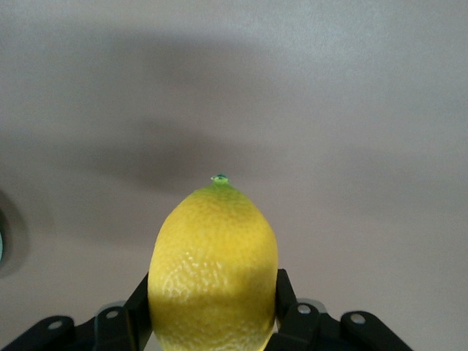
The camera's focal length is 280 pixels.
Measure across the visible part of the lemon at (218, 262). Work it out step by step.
True size ≈ 5.7 cm
Edges: (151, 262), (277, 262)
Size in the image = 277 - 151 = 126 px
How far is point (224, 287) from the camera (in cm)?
11.0
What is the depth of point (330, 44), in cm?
26.1
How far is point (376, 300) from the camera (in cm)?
39.1
